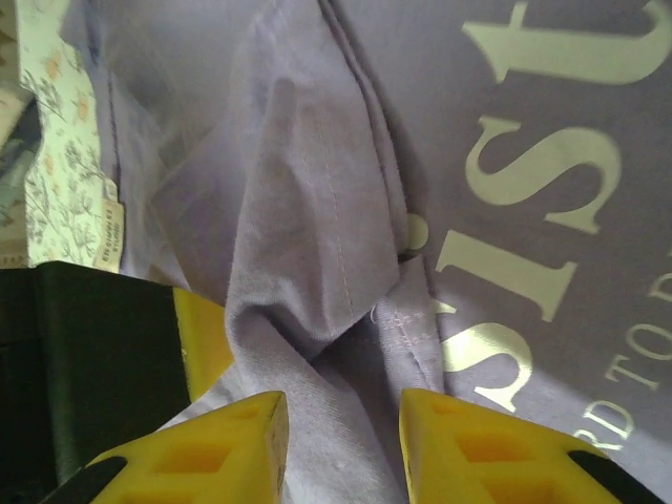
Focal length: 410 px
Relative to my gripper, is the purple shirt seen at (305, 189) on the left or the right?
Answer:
left
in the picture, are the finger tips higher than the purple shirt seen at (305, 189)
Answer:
no
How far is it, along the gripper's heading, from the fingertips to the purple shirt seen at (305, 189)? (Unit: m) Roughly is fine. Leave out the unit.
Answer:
0.05
